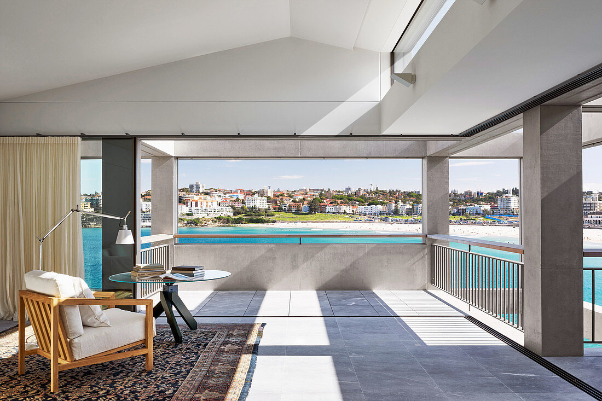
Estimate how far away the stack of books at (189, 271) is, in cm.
423.8
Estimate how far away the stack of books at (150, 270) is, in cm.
416.8
